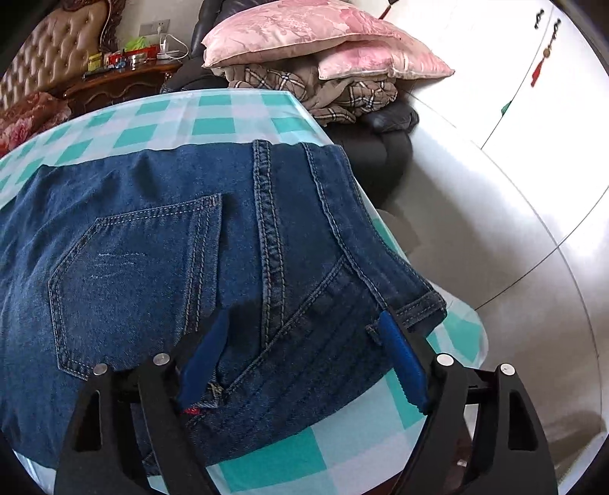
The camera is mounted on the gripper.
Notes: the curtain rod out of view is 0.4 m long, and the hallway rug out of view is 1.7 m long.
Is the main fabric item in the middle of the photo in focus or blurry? Mostly in focus
Say the depth of the table near <213, 125>. Answer in inches. Roughly 10.4 inches
Pixel <209, 141> is it farther from camera than pixel <344, 208>? (yes/no) Yes
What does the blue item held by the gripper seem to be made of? It seems to be made of denim.
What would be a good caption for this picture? Robot grippers handling folded jeans
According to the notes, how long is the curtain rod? The notes say the curtain rod is 0.4 m long.
Looking at this photo, what's the depth of pixel <150, 98>? Answer in inches. Roughly 11.9 inches
Less than 48 inches between the lens and pixel <406, 139>? (yes/no) Yes
